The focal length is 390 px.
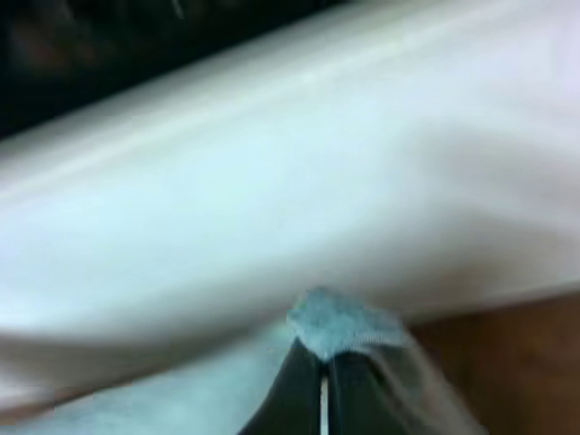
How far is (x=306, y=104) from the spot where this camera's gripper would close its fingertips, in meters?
0.240

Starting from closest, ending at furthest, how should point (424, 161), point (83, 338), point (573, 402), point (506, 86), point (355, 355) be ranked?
point (355, 355), point (506, 86), point (424, 161), point (573, 402), point (83, 338)

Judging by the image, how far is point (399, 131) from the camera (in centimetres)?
31.1

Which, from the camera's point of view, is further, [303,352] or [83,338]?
[83,338]

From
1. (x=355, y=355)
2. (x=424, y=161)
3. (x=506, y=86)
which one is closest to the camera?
(x=355, y=355)

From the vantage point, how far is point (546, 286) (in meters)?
0.443

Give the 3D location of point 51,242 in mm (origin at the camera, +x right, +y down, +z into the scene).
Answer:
(-244, 25, 421)

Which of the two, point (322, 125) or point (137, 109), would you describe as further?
point (137, 109)

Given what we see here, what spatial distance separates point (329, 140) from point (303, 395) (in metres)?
0.276

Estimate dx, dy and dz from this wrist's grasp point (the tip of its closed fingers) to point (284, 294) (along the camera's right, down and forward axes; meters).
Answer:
(-0.013, 0.055, 0.367)

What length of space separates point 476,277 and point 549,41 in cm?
26.1

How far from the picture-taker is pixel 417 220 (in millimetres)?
375

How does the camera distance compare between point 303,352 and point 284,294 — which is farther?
point 284,294

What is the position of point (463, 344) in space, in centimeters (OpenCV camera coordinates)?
(21.0, 15.5, 45.8)

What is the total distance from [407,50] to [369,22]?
3.4 cm

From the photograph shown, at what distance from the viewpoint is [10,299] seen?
49.4 centimetres

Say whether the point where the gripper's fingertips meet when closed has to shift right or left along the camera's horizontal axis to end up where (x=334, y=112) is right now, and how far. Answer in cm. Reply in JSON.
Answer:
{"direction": "right", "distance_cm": 2.7}

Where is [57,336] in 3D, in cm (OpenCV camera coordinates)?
(-31.1, 16.0, 55.0)

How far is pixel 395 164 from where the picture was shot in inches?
13.09

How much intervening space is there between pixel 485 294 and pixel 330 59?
341 mm

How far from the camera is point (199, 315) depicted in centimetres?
49.9

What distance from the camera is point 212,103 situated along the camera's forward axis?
311 millimetres

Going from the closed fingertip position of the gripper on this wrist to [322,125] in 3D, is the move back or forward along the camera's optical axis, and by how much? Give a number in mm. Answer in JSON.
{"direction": "forward", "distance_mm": 218}

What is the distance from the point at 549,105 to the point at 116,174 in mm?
364

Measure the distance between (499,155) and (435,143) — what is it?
0.192 ft

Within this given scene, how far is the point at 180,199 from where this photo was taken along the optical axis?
0.372m

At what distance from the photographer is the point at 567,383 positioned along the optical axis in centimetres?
38.7
